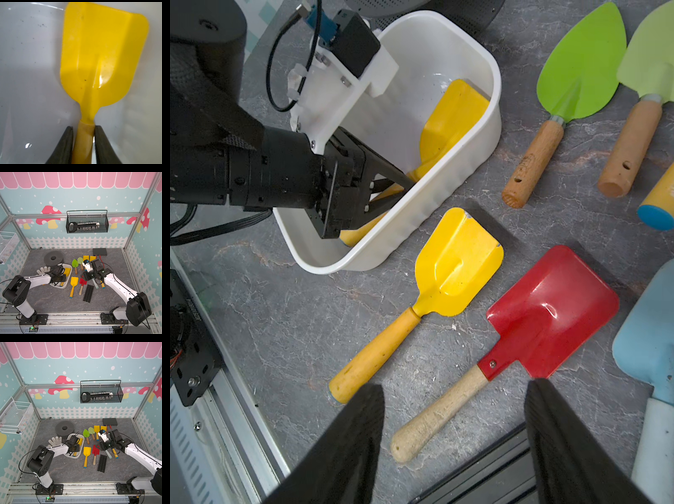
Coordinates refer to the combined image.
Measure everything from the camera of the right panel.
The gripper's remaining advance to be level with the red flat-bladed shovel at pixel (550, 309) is 126 mm.
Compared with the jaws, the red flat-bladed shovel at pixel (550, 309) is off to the right.
